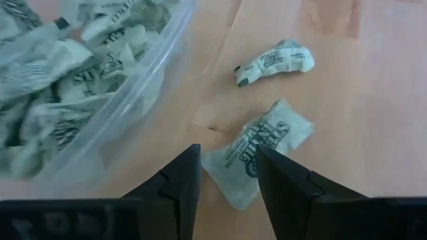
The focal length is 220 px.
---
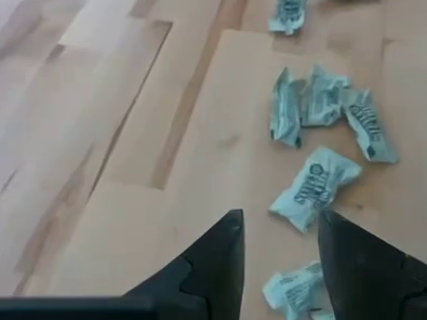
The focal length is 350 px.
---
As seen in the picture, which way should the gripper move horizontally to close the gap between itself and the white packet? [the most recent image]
Right.
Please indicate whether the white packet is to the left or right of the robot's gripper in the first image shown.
Right.
